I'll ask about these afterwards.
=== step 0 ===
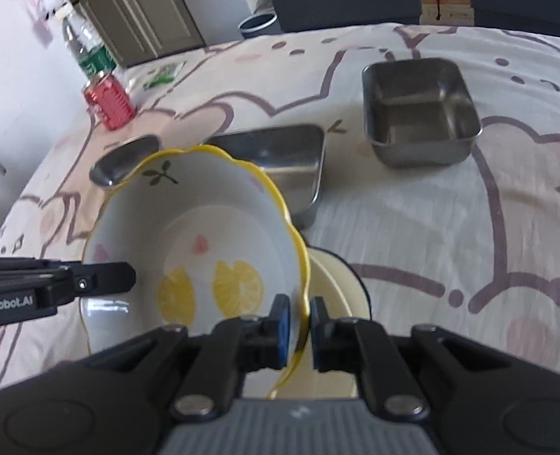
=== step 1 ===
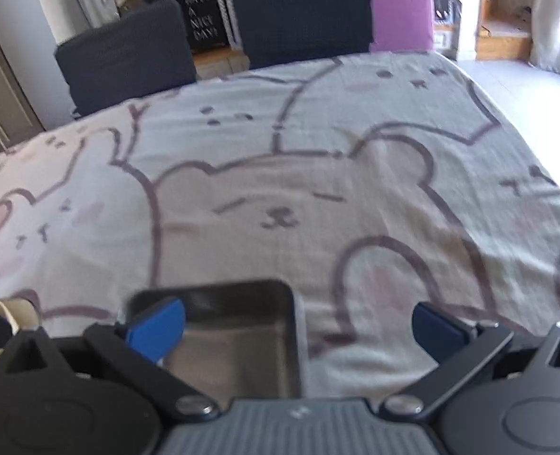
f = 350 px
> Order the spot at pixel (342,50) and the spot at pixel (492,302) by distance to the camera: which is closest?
spot at pixel (492,302)
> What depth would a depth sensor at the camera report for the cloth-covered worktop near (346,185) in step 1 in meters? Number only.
0.362
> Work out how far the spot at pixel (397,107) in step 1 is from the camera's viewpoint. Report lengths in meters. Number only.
0.434
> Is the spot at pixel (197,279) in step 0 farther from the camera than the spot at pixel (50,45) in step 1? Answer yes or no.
no
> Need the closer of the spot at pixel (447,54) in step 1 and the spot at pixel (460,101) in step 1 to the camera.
spot at pixel (460,101) in step 1
